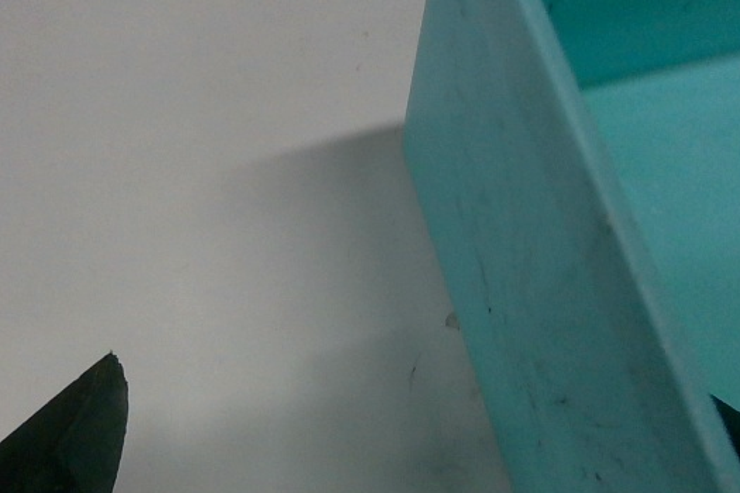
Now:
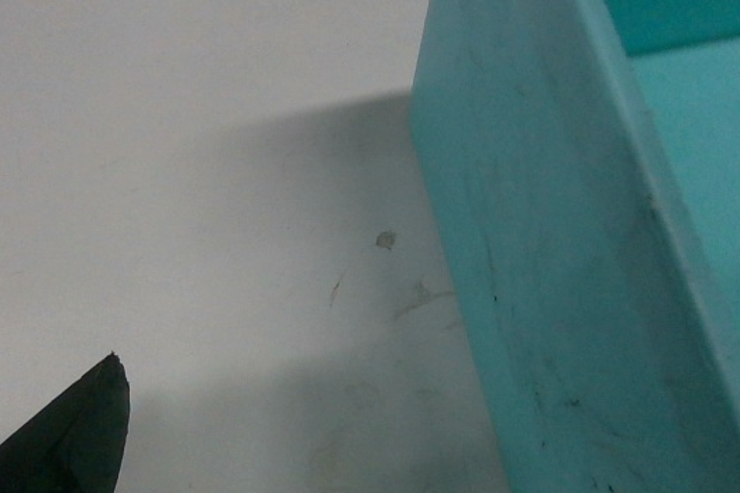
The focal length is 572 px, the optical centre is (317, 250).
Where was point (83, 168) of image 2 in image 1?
[163, 265]
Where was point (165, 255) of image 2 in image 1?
[250, 345]
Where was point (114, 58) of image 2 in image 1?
[180, 155]
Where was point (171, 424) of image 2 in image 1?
out of view
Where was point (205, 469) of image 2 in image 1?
out of view
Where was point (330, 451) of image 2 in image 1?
out of view
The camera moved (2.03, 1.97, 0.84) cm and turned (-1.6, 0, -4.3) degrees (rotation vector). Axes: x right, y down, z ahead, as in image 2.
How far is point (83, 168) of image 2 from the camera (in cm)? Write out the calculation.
Same point in image 1: (163, 265)
Lens distortion: small
Corrected for the turn = (163, 265) rotated by (1.6, 0, 4.3) degrees = (163, 237)
Shift in x = 163 − 83 = 80 px
Pixels from centre = 163 − 317 = -154 px
Depth = (focal length × move right − pixels from centre × move ahead) / shift = (572 × 2.03 − (-154) × 0.84) / 80 = (1161.16 − (-129.36)) / 80 = 1290.52 / 80 = 16.1 cm
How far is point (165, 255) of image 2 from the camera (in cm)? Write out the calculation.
Same point in image 1: (250, 345)
Lens distortion: small
Corrected for the turn = (250, 345) rotated by (1.6, 0, 4.3) degrees = (244, 323)
Shift in x = 244 − 165 = 79 px
Pixels from centre = 244 − 317 = -73 px
Depth = (focal length × move right − pixels from centre × move ahead) / shift = (572 × 2.03 − (-73) × 0.84) / 79 = (1161.16 − (-61.32)) / 79 = 1222.48 / 79 = 15.5 cm
